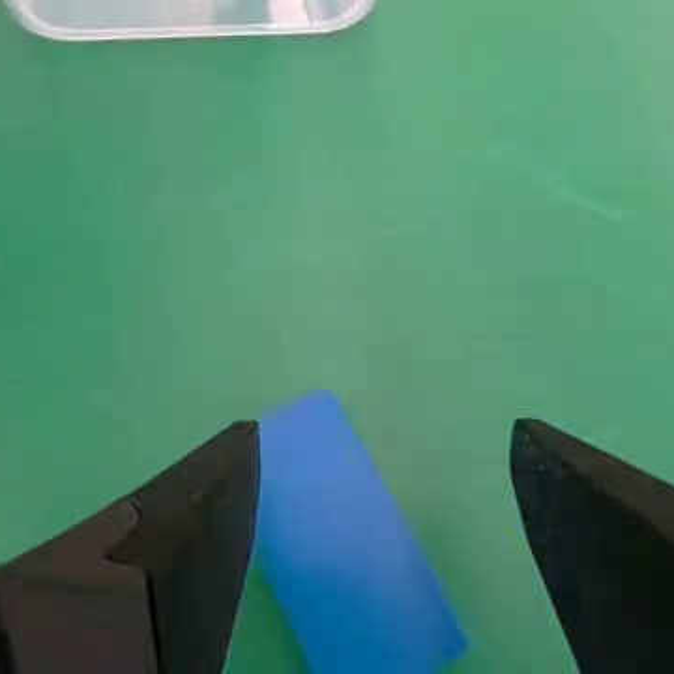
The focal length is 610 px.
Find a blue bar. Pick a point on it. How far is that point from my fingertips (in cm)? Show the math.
Where the fingertips would meet: pixel (383, 442), depth ~ 10.9 cm
Blue bar: pixel (351, 536), depth ~ 12.4 cm
Ahead = object depth - fingertip depth = 12.4 - 10.9 = 1.5 cm
Right of the fingertips ~ -0.5 cm
Down from the fingertips ~ 2.2 cm
Straight-line distance = sqrt(ahead**2 + right**2 + down**2) = sqrt(1.5**2 + (-0.5)**2 + 2.2**2) = 2.7 cm
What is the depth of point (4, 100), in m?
0.186
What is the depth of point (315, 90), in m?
0.196
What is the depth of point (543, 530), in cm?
9.1
